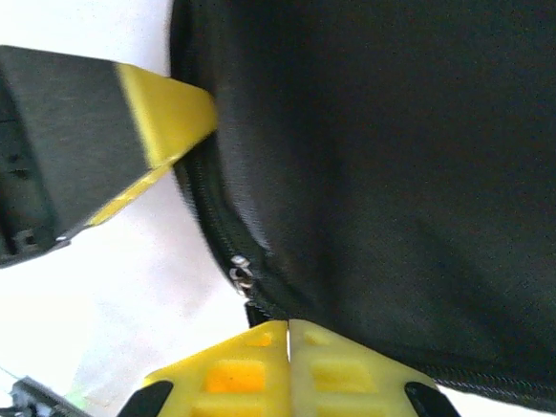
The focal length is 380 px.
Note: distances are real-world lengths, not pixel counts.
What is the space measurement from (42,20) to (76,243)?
201mm

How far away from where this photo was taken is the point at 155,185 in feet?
0.969

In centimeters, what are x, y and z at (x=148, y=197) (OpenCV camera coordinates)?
(-10.3, -0.9, 30.1)

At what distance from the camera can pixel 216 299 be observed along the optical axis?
0.932 ft

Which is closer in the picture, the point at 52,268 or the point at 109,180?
the point at 109,180

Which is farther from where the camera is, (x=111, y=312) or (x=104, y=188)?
(x=111, y=312)

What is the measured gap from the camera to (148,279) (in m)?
0.316

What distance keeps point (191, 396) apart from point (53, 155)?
9.3cm

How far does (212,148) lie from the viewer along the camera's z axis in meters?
0.161

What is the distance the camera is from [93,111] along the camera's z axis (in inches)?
4.73

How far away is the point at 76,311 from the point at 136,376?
0.297 ft

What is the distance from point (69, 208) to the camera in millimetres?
120

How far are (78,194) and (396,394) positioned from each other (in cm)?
10.8

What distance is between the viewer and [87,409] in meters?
0.388

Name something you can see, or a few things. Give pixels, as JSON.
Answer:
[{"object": "small metal zipper slider", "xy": [238, 269]}]

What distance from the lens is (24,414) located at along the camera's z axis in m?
0.434

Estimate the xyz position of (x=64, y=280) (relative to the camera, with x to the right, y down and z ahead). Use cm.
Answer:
(-21.1, 7.1, 37.2)

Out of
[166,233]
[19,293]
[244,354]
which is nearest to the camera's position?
[244,354]
